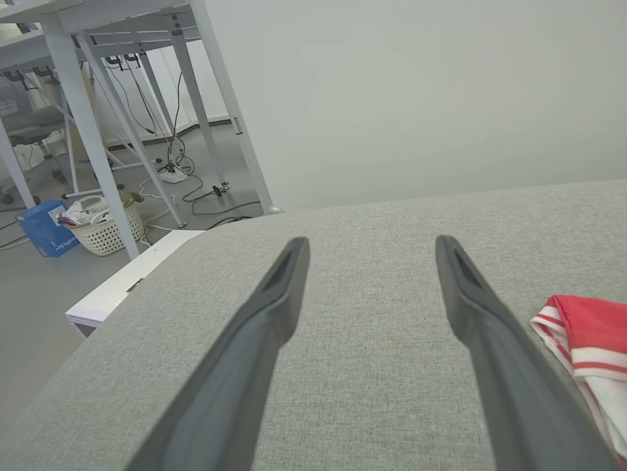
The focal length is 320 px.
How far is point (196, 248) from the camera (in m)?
0.433
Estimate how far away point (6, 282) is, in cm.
126.8
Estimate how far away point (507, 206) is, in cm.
37.5
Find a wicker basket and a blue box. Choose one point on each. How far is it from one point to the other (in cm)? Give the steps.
Wicker basket: at (105, 226), depth ≈ 117.3 cm
Blue box: at (46, 229), depth ≈ 126.8 cm
Offset in the image plane ≈ 34.1 cm
Depth offset = 126.8 - 117.3 = 9.5 cm
Total distance = √(offset in the image plane² + depth offset²) = √(34.1² + 9.5²) = 35.4 cm
